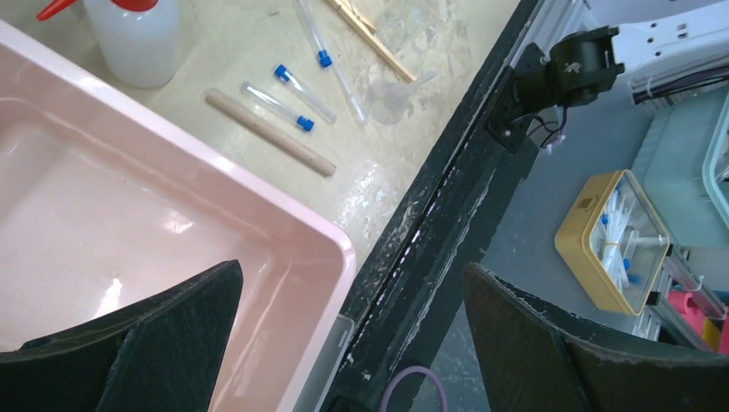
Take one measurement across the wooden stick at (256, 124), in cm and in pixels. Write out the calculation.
True size ≈ 15.2 cm
Edges: (206, 92), (332, 173)
Apparent size = √((332 - 206)² + (173 - 92)²) = 150 px
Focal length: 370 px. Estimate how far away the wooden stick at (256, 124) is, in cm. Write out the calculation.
Distance = focal length × true size / apparent size = 370 × 15.2 / 150 = 37.5 cm
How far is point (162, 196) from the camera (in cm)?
34.5
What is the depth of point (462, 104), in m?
0.54
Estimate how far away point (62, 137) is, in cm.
30.9
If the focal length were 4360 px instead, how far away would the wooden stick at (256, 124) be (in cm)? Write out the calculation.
Distance = focal length × true size / apparent size = 4360 × 15.2 / 150 = 441.8 cm
